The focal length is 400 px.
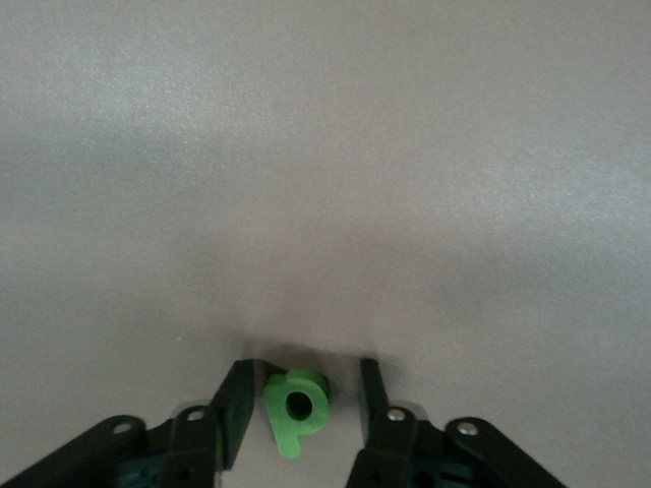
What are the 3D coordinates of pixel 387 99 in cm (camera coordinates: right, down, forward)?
(2.0, -5.3, 13.8)

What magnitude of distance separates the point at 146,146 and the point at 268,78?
0.170 ft

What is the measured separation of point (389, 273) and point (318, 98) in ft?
0.225

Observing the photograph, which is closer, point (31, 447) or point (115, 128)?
point (115, 128)

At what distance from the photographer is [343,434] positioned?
15.8cm

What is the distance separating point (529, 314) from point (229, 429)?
11.4 centimetres

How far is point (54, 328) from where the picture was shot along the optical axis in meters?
0.159

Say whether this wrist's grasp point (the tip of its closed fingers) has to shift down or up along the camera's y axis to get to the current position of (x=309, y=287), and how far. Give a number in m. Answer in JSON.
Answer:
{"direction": "up", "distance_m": 0.048}

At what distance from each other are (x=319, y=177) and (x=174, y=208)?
56mm

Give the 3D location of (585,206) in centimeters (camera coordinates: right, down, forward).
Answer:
(9.2, -1.5, 13.9)

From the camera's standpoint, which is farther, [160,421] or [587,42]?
[160,421]

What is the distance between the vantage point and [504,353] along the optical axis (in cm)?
14.9

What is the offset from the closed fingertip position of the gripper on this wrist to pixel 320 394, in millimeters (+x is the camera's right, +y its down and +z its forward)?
(7, -7, -16)

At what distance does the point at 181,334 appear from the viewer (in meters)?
0.156

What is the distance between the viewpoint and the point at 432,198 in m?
0.142

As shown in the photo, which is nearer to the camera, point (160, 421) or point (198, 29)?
point (198, 29)

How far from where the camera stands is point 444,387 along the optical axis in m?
0.153

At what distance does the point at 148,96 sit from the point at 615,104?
16.5cm

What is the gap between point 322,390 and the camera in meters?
0.148

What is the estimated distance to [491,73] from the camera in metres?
0.135

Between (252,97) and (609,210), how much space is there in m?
0.134

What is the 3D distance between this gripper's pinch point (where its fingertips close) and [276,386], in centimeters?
2.0

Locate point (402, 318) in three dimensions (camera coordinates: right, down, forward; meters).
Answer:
(0.028, 0.027, 0.150)

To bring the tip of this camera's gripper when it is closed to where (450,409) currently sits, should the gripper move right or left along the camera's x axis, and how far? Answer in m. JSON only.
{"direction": "right", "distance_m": 0.058}

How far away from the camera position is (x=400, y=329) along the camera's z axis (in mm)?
150
